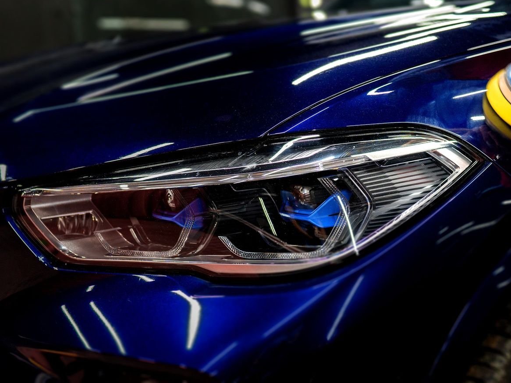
### Tell me how far into the scene the headlight lens sits, measured from the camera.
A: 95 cm
B: 62 cm
A

